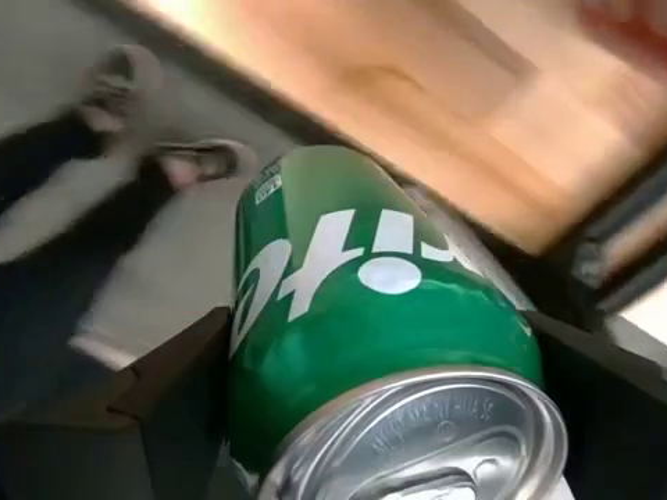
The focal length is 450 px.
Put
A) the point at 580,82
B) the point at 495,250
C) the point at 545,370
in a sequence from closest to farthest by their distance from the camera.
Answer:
the point at 545,370 → the point at 580,82 → the point at 495,250

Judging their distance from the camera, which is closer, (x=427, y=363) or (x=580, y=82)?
(x=427, y=363)

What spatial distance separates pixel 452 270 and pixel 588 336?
34 mm

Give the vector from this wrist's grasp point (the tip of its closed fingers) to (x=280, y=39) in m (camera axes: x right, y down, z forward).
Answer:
(-0.044, -0.137, 0.144)

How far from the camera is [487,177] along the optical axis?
287mm

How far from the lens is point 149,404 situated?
63 millimetres

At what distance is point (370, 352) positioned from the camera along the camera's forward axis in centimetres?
6.5

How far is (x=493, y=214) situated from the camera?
11.88 inches

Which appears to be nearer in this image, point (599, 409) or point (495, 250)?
point (599, 409)

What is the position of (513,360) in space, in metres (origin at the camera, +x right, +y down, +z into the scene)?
(0.029, 0.018, 0.071)

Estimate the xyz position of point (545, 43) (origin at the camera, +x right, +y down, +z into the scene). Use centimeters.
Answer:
(11.4, -11.1, 23.7)

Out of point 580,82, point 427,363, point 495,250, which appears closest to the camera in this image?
point 427,363

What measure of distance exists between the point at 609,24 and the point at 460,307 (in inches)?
9.28

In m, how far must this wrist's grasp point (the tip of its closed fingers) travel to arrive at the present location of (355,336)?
0.044

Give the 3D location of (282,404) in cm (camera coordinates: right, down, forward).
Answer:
(-0.7, 2.3, 6.6)

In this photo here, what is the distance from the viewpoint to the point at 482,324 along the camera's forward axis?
0.071 m

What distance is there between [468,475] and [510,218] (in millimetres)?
256

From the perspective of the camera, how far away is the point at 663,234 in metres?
0.292

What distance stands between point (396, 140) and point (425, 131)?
0.062ft

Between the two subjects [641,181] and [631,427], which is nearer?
[631,427]

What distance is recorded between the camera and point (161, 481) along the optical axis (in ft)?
0.221

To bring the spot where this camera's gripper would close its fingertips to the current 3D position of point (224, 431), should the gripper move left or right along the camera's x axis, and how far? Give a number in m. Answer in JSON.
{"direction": "left", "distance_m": 0.036}

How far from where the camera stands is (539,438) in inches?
2.87

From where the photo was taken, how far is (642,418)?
0.065m

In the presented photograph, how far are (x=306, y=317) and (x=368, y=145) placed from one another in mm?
228

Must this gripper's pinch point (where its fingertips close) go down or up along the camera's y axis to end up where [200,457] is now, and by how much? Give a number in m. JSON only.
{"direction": "down", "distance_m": 0.019}

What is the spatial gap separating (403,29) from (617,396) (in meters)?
0.224
